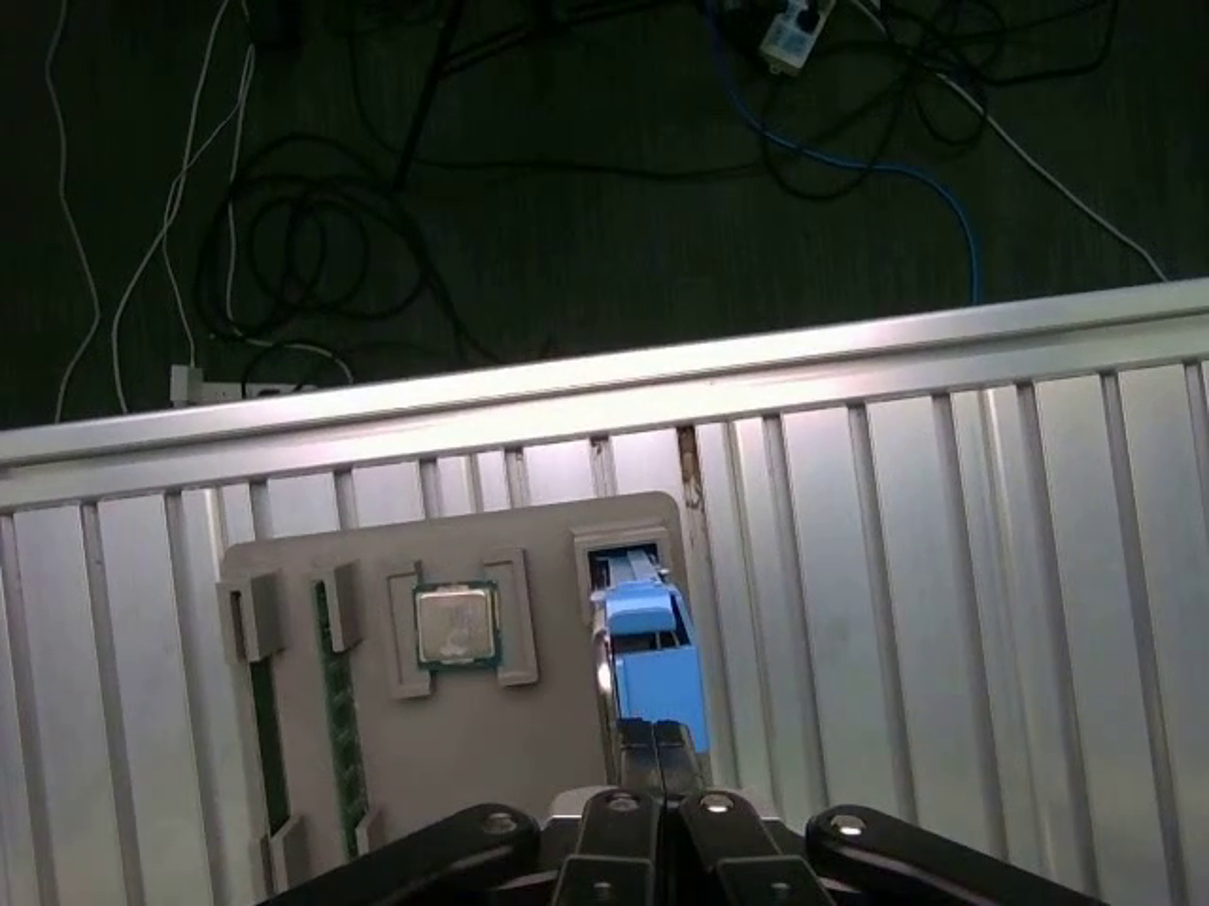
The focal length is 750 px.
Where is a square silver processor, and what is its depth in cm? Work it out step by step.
Pixel: (456, 614)
Edge pixels: (454, 586), (458, 667)
Size in pixels = sqrt((458 - 454)^2 + (667 - 586)^2) = 81 px
Real size ≈ 3.6 cm
Depth = focal length * real size / size in pixels = 750 * 3.6 / 81 = 33.3 cm
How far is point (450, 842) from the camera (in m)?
0.098
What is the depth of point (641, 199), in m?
1.193
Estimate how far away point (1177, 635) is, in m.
0.345
